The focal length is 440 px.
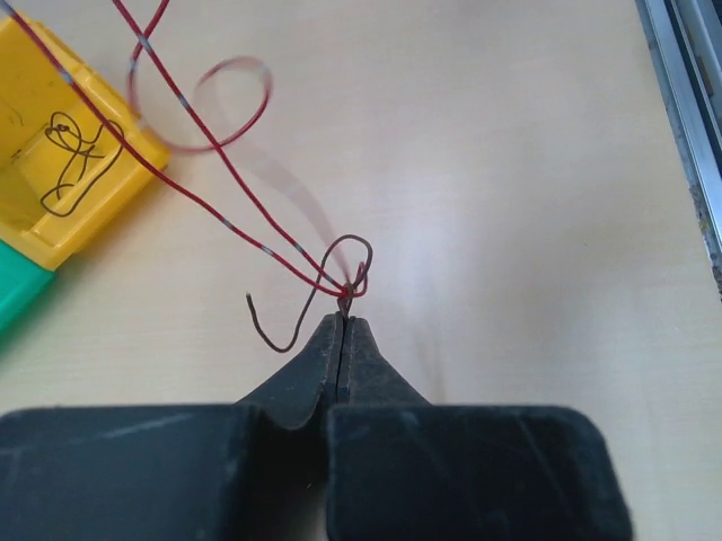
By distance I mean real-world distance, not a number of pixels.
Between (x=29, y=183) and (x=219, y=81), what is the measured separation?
0.618 ft

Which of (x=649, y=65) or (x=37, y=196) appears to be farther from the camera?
(x=37, y=196)

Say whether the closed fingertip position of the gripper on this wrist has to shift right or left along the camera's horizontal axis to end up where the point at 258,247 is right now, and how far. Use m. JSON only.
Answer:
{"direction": "left", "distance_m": 0.064}

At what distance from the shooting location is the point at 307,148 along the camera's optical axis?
312 mm

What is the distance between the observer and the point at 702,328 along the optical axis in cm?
20.7

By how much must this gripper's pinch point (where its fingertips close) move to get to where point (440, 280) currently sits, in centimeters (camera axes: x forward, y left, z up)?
(10.2, -4.9, 1.4)

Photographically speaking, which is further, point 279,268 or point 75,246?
point 75,246

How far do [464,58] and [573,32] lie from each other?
7.0 centimetres

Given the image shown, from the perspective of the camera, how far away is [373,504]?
3.0 centimetres

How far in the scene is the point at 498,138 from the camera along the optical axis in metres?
0.272

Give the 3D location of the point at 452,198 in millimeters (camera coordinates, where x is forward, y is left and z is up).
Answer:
(266, -54, 47)

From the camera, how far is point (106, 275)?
1.069ft

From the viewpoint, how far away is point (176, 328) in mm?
292

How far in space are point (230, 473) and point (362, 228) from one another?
0.814ft

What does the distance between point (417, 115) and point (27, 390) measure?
1.095 ft

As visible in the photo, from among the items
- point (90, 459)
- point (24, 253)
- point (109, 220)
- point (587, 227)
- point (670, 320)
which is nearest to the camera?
point (90, 459)

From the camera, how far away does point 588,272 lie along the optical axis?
23.0cm

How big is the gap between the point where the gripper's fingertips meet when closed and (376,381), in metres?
0.061

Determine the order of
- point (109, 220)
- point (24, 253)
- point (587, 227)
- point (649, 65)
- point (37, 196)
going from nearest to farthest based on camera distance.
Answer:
point (587, 227), point (649, 65), point (24, 253), point (109, 220), point (37, 196)

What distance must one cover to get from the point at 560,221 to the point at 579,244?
0.054ft

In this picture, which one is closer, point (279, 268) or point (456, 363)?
point (456, 363)

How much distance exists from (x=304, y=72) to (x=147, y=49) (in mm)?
172

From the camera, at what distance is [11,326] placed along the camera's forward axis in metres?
0.336

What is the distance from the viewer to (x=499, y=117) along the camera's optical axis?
27.6 cm

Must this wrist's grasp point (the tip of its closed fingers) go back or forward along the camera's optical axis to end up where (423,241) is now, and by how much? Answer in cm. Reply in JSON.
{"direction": "forward", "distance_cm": 11.3}

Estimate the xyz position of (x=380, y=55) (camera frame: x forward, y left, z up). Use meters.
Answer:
(0.323, -0.012, 0.163)

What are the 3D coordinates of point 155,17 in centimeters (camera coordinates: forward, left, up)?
(40.8, 19.5, 24.3)
